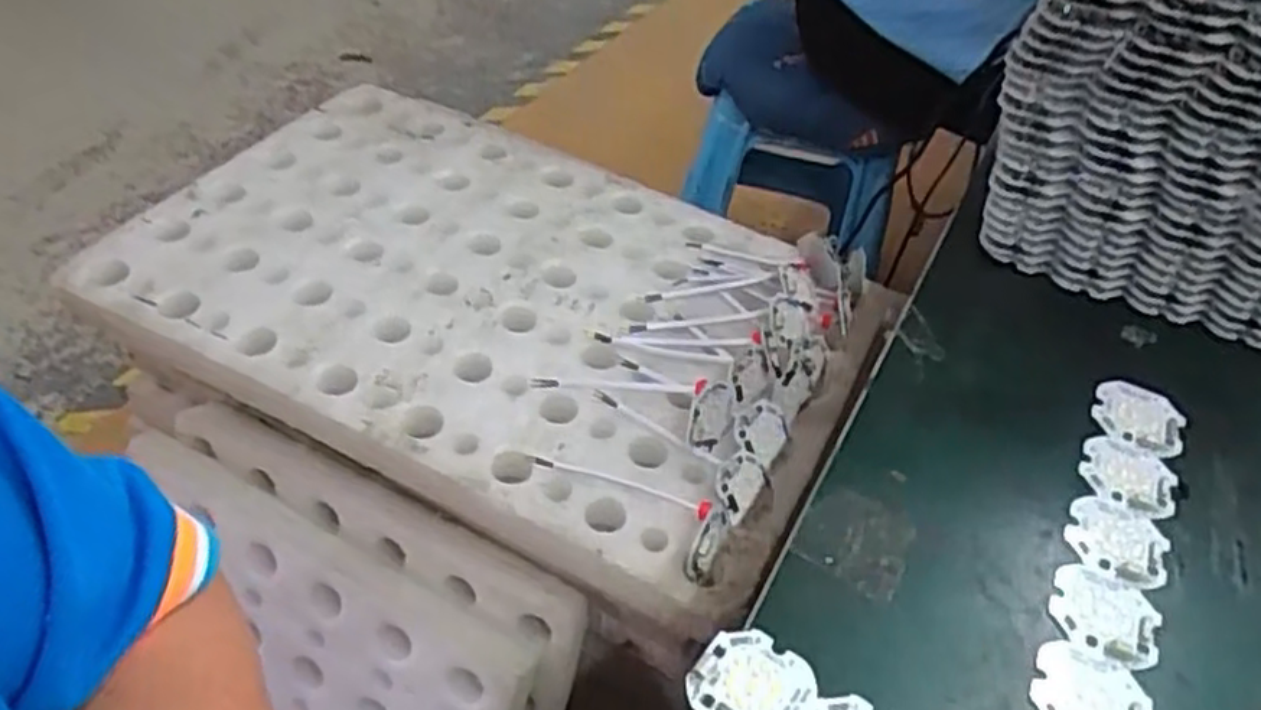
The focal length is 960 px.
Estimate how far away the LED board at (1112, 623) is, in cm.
43.7
